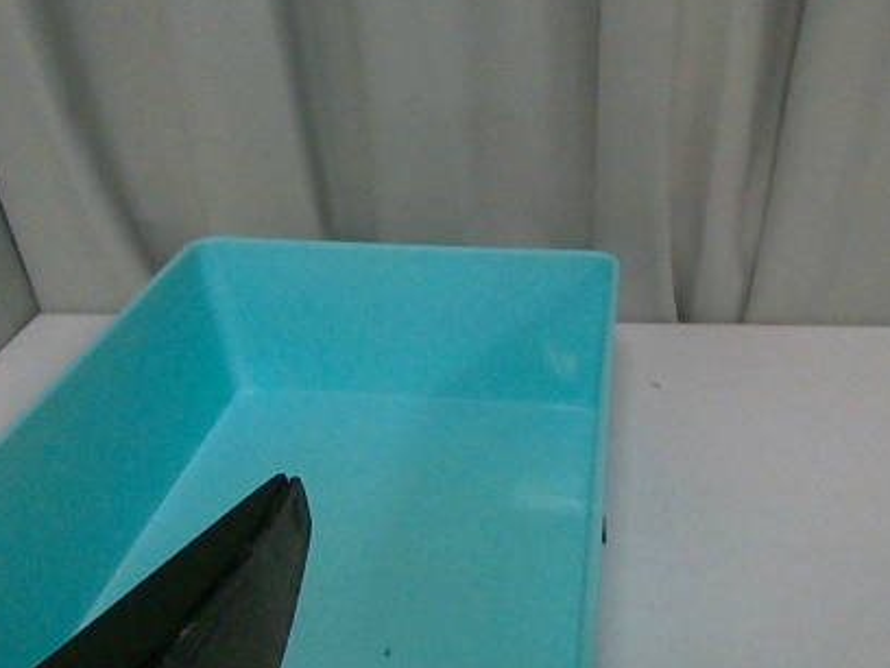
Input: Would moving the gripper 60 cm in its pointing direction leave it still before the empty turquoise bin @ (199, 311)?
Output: No.
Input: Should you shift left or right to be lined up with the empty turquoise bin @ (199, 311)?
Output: Left.
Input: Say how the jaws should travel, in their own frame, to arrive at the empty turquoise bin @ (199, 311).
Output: Left by 21.6 cm, down by 18.3 cm, forward by 34.6 cm.
